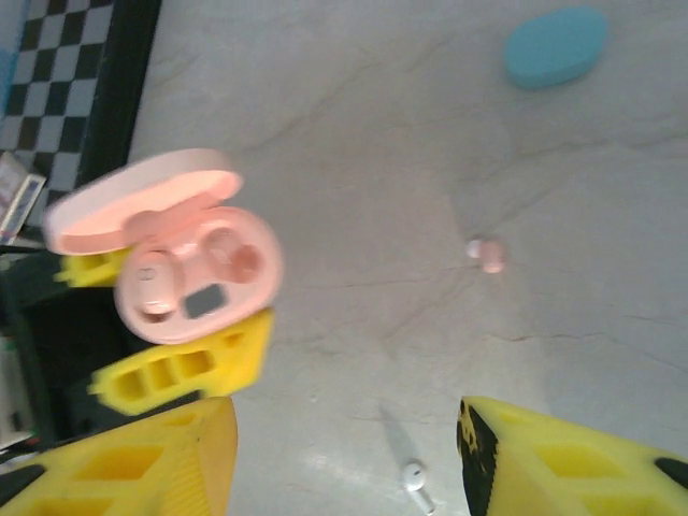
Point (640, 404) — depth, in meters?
Depth: 0.244 meters.
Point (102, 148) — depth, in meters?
Depth: 0.434 meters.
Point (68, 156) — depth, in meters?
Depth: 0.436 meters.
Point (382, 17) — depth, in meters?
Depth: 0.347 meters.
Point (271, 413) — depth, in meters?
Depth: 0.345 meters.
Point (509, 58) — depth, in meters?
Depth: 0.275 meters.
